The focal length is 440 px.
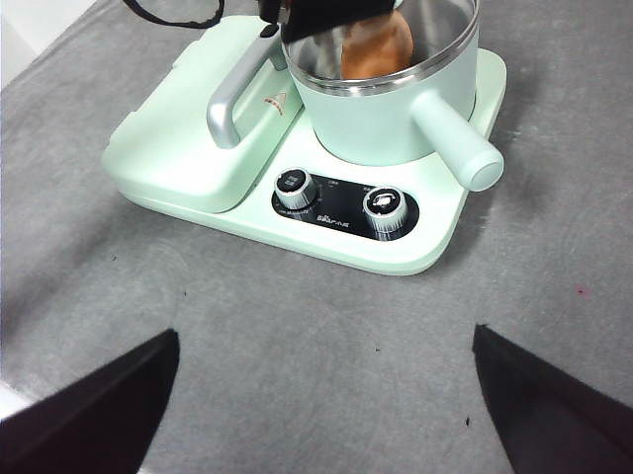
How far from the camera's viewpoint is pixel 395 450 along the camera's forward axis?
0.316 meters

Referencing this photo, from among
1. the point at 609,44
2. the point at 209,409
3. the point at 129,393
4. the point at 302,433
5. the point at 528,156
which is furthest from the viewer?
the point at 609,44

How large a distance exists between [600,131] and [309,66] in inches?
10.98

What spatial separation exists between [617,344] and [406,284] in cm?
15.7

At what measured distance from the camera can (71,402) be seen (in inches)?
3.30

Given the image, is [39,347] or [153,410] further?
[39,347]

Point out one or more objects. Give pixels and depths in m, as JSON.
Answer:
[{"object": "potato", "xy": [376, 44], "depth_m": 0.359}]

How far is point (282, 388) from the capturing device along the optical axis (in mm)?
362

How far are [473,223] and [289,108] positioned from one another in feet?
0.686

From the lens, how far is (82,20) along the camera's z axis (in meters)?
0.868

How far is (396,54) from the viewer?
0.363 meters

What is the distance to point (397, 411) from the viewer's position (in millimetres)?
330

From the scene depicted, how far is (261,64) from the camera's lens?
41.4 centimetres

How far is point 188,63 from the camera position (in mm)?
508

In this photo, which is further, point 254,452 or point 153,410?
point 254,452

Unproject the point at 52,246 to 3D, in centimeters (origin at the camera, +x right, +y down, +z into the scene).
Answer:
(-32.0, 1.3, 52.8)

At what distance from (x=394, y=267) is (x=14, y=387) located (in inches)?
15.10

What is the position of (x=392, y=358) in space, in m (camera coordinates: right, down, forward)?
(0.053, 0.098, 0.353)
